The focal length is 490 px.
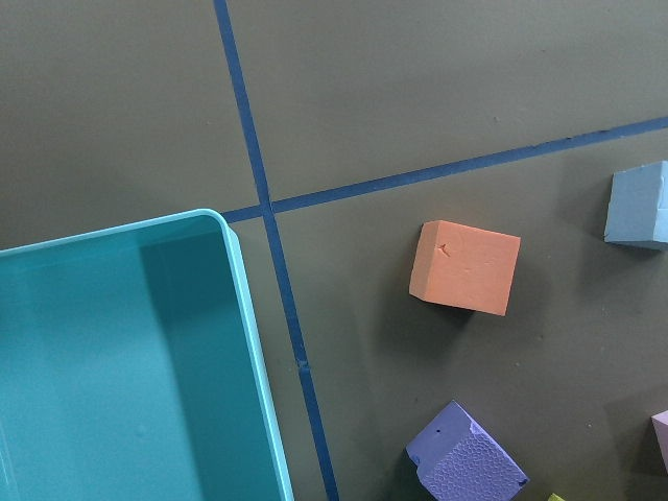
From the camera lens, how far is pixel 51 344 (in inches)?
15.57

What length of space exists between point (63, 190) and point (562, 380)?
1.478ft

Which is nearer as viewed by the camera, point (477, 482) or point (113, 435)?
point (477, 482)

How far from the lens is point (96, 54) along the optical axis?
392mm

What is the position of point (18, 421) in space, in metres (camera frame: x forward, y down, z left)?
(0.396, 0.138, 0.259)

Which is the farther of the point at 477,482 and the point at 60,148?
the point at 60,148

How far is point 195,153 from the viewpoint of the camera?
0.40 metres

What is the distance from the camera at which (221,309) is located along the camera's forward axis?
1.322 feet

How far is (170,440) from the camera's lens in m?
0.40

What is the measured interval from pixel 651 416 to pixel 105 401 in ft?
1.55

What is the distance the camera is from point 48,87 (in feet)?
1.28

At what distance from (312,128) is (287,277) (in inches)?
4.94

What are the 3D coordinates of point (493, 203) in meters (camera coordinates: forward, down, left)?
(0.415, -0.043, -0.136)

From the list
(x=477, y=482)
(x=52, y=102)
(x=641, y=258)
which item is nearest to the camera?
(x=477, y=482)

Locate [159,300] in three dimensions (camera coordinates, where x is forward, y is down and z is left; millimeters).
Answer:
(400, 38, 144)

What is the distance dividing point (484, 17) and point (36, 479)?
1.765ft

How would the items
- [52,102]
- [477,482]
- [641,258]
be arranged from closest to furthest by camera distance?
1. [477,482]
2. [52,102]
3. [641,258]

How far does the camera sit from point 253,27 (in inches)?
15.70

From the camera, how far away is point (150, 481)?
0.40 m

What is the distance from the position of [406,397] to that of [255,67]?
0.30m

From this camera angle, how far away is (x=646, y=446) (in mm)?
431

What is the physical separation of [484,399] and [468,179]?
19.1 centimetres

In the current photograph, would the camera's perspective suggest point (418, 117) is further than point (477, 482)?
Yes
